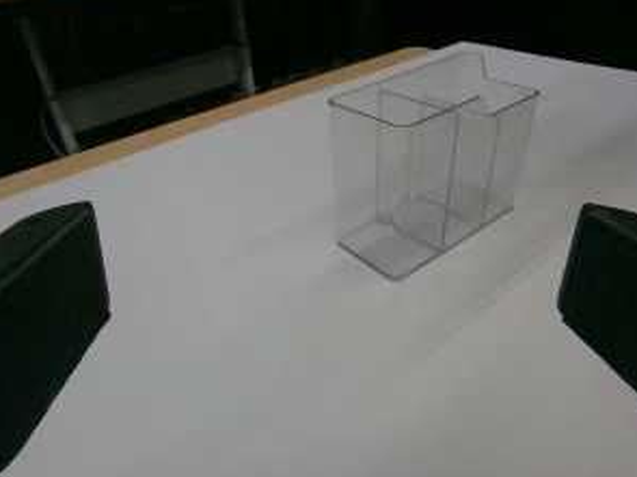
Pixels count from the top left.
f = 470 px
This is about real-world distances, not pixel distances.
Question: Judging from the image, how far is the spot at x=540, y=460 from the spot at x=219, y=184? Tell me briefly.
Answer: Just about 31.9 centimetres.

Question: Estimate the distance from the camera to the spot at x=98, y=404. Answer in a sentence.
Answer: That's 23.6 centimetres.

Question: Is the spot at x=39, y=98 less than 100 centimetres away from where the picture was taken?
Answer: No

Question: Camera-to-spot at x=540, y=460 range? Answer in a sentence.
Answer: The camera is 20.0 centimetres from the spot at x=540, y=460.

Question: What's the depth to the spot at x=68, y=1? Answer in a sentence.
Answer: It's roughly 108.2 centimetres from the lens.

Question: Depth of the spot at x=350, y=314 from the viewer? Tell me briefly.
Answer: Looks like 27.7 centimetres.

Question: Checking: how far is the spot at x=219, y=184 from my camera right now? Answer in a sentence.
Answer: It's about 41.9 centimetres away.

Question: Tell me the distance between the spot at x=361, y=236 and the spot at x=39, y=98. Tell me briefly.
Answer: ~190.2 centimetres

